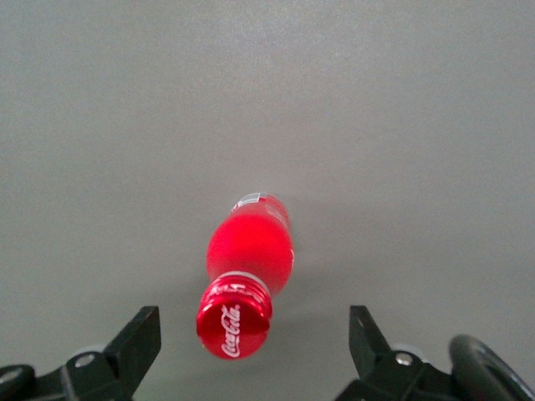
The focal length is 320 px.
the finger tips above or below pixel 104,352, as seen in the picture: above
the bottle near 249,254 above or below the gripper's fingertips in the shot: above
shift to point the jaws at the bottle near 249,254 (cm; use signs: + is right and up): [-0.1, 2.8]
